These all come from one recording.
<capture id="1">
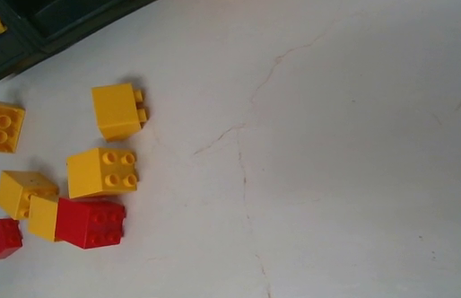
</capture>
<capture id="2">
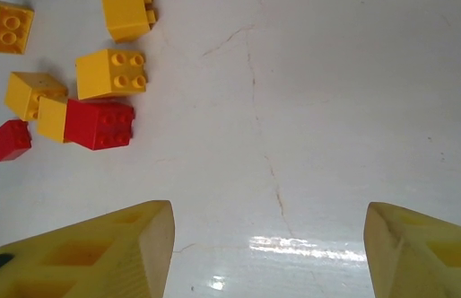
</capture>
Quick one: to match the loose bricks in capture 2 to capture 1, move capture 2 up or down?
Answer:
down
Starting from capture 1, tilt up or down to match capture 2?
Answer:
down
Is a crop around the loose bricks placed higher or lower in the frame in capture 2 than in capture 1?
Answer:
higher
